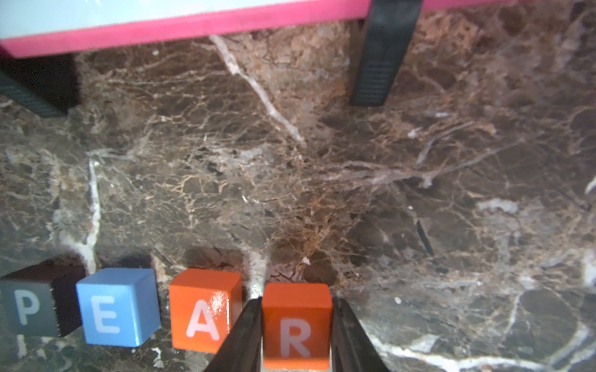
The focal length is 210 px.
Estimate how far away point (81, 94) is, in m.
0.101
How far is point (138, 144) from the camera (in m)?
0.102
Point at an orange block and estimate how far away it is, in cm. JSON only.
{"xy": [296, 305], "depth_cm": 8.3}
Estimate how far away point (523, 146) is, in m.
0.085
